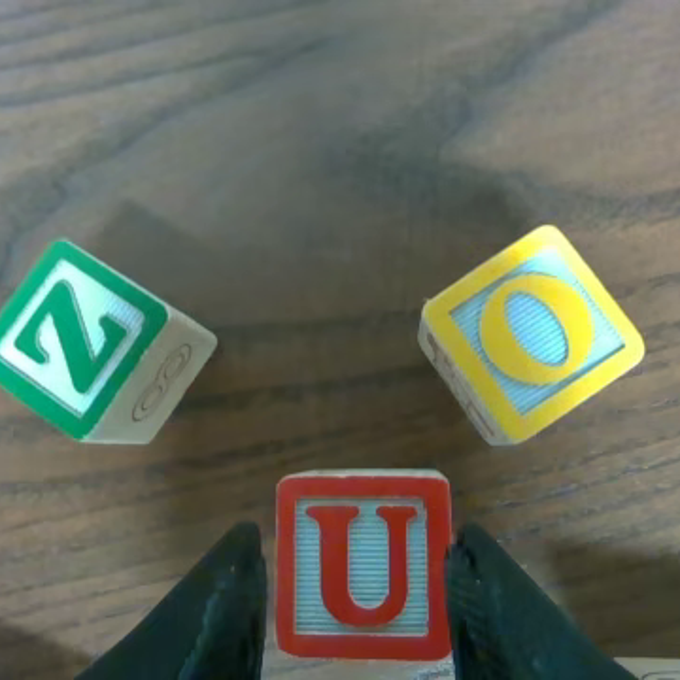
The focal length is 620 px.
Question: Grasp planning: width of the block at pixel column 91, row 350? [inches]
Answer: 1.5 inches.

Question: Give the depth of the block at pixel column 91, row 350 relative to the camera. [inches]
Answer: 4.5 inches.

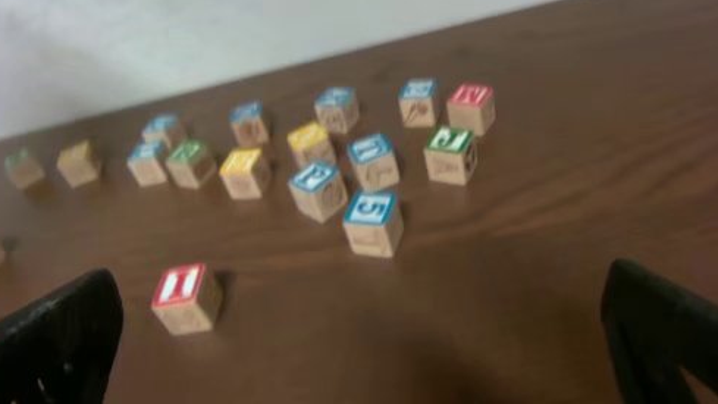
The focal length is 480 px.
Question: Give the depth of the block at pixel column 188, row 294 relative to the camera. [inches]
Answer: 11.5 inches.

